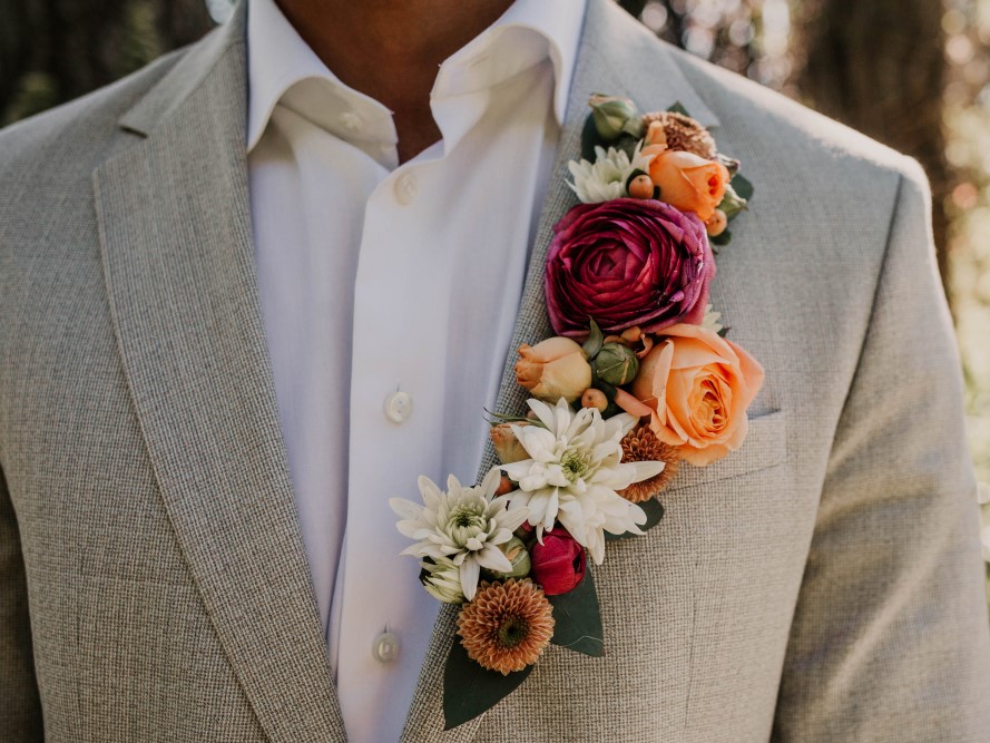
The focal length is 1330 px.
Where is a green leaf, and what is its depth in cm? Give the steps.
Location: (473, 686)
Opposite edges: (442, 697), (530, 667)
Size in pixels = √((530 - 442)² + (697 - 667)²) = 93 px
True size ≈ 3.6 cm
Distance from the camera = focal length · true size / size in pixels = 1330 · 3.6 / 93 = 51.5 cm
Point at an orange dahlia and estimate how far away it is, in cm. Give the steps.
Location: (506, 625)
Opposite edges: (473, 660), (541, 589)
Size in pixels = √((541 - 473)² + (660 - 589)²) = 98 px
True size ≈ 3.7 cm
Distance from the camera = focal length · true size / size in pixels = 1330 · 3.7 / 98 = 50.2 cm
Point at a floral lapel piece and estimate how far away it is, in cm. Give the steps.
Location: (591, 403)
Opposite edges: (450, 727), (699, 124)
Size in pixels = √((699 - 450)² + (727 - 124)²) = 652 px
True size ≈ 25.8 cm
Distance from the camera = focal length · true size / size in pixels = 1330 · 25.8 / 652 = 52.6 cm
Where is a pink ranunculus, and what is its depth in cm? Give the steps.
Location: (626, 267)
Opposite edges: (543, 279), (713, 255)
Size in pixels = √((713 - 543)² + (279 - 255)²) = 172 px
True size ≈ 6.9 cm
Distance from the camera = focal length · true size / size in pixels = 1330 · 6.9 / 172 = 53.4 cm
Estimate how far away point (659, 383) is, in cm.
52.4
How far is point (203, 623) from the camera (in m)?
0.533
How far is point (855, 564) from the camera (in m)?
0.606
